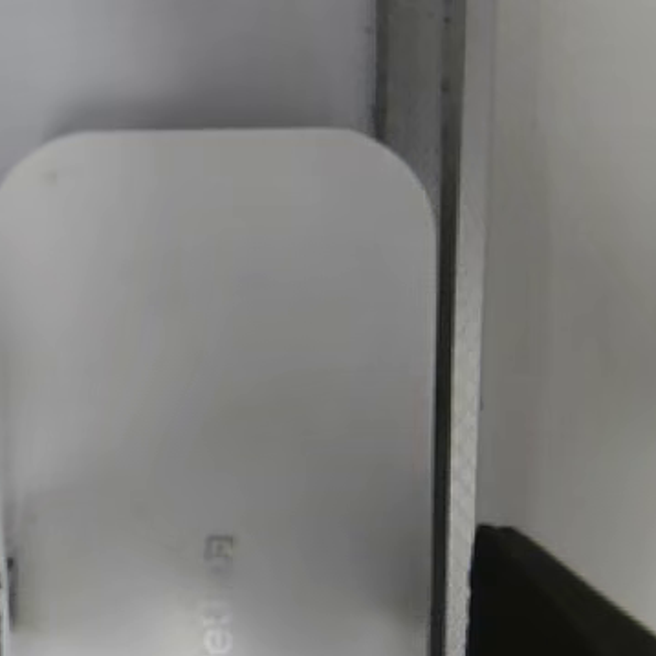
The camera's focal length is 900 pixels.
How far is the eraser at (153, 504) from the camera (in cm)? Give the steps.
Actual span ≈ 6.3 cm
Edges: (4, 504), (429, 504)
Span in the image = 429 - 4 = 425 px
Depth = focal length · actual span / span in the image = 900 · 6.3 / 425 = 13.3 cm
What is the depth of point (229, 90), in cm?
14.5
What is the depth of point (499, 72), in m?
0.15
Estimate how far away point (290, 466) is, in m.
0.13
